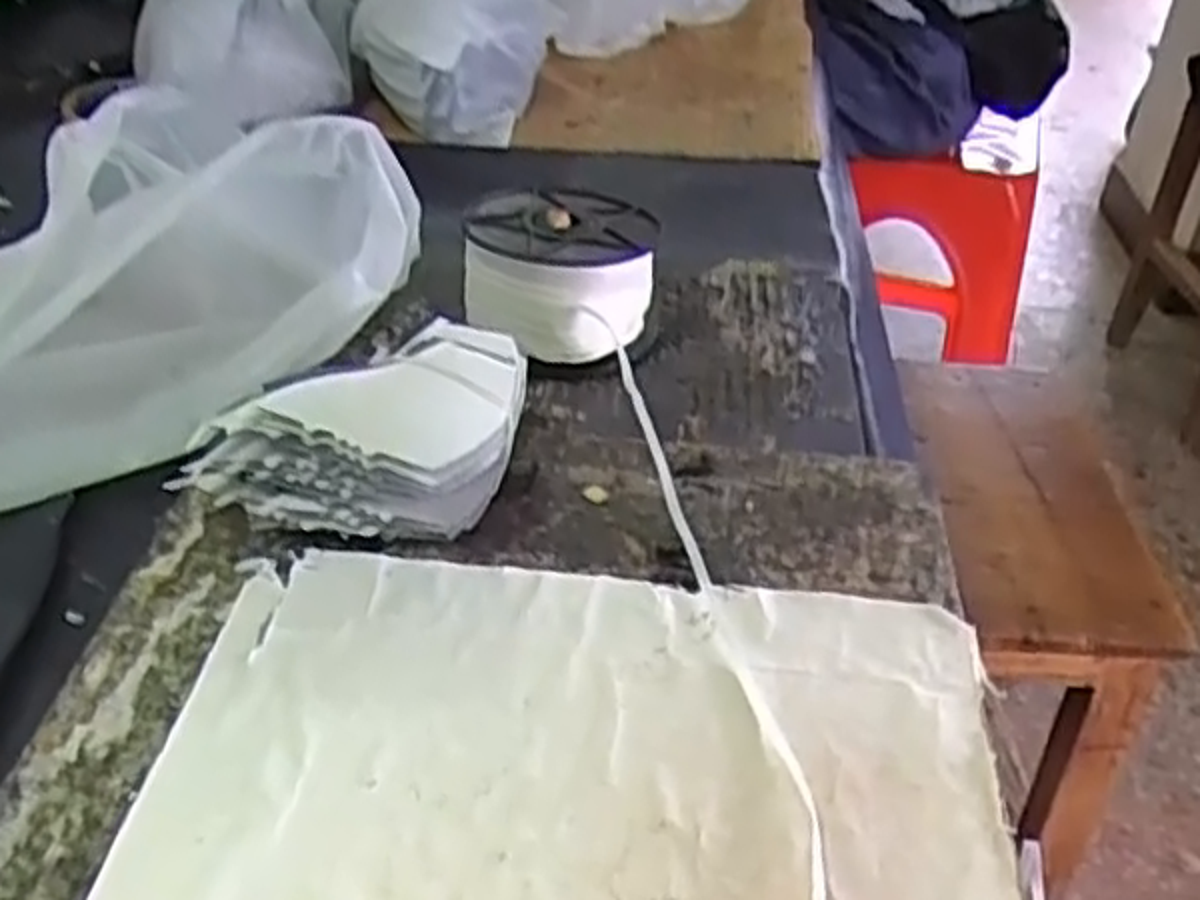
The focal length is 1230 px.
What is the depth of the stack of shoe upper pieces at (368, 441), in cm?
46.8
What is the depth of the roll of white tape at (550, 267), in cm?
58.7
